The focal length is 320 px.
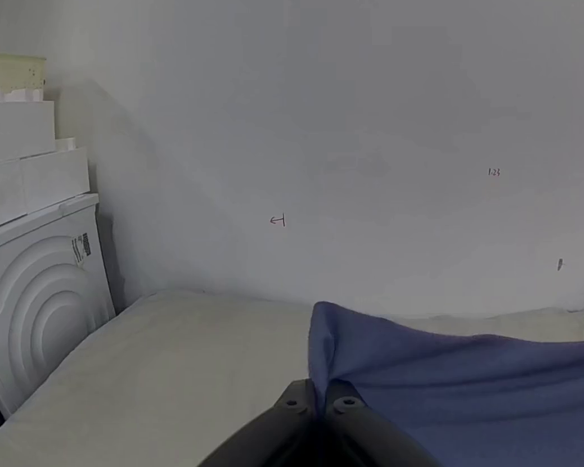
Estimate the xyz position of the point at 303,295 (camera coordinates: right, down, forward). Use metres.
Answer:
(0.036, 0.203, 1.023)

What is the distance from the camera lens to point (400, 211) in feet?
2.955

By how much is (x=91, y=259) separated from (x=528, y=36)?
154.4cm

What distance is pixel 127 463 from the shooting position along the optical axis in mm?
411

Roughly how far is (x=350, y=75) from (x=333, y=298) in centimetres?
68.4

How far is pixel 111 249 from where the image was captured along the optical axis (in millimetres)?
1109

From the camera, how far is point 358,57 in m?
0.793

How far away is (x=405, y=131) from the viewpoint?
2.735 feet

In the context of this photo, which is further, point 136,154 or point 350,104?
point 136,154

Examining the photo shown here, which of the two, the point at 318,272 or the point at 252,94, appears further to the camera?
the point at 318,272

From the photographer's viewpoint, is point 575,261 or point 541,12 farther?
point 575,261

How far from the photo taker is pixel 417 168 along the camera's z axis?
33.76 inches

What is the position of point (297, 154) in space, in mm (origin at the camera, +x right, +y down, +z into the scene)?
(15, -227, 903)

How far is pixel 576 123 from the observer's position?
714 millimetres

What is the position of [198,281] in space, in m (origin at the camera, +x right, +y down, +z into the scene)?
(-0.325, 0.164, 1.075)

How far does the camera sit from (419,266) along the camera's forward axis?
935mm

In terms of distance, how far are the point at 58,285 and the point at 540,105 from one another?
1.528 meters

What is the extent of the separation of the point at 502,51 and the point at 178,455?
1.262 metres

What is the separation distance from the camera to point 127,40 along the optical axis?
2.865 ft

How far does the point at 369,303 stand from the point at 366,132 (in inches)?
20.89

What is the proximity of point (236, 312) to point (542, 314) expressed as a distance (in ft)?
3.387
